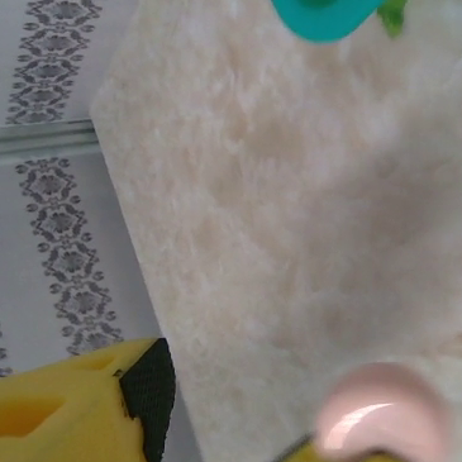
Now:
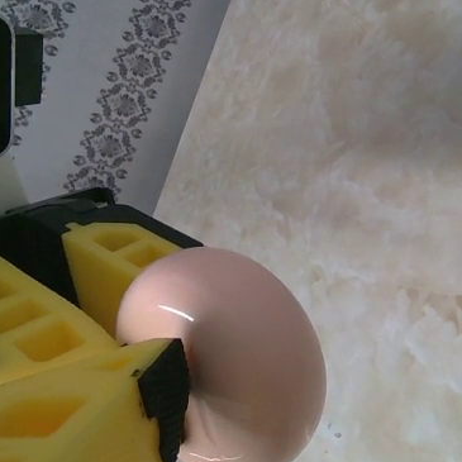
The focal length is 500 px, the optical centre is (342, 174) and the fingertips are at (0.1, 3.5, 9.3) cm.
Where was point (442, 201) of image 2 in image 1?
[392, 268]
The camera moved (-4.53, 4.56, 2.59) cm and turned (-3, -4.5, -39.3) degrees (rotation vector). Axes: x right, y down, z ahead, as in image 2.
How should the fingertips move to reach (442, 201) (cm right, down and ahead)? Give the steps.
Match in image 1: (392, 268)
Lens distortion: small
With the camera's turn undone = (392, 268) rotated by (3, 4.5, 39.3) degrees = (366, 267)
Shift in x = 366 − 442 = -76 px
Pixels from centre = 366 − 342 = 24 px
Depth = (focal length × move right − pixels from centre × move ahead) / shift = (500 × (-4.53) − 24 × 2.59) / (-76) = (-2265 − 62.16) / (-76) = -2327.16 / (-76) = 30.6 cm
Right of the camera = (x − centre x) × depth / focal length = (442 − 342) × 30.6 / 500 = 6.1 cm
Down from the camera = (y − centre y) × depth / focal length = (201 − 174) × 30.6 / 500 = 1.7 cm
Offset = (right, down, depth) − fingertips = (6.1, 1.7, 30.6) − (0.1, 3.5, 9.3) = (6.0, -1.8, 21.3) cm
Between the fingers? no
